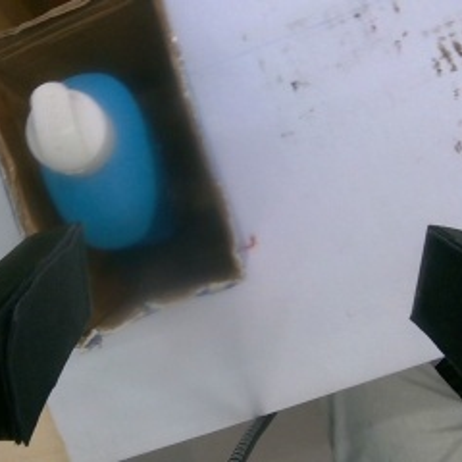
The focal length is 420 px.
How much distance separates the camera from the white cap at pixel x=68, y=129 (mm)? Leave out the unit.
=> 160
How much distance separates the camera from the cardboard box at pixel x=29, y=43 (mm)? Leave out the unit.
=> 210
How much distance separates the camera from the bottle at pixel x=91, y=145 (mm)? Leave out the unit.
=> 167
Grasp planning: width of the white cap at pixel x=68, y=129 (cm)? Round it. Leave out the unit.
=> 3
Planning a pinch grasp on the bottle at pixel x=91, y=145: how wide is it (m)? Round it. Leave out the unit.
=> 0.05
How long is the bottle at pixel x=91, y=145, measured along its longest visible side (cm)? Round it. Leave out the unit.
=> 8
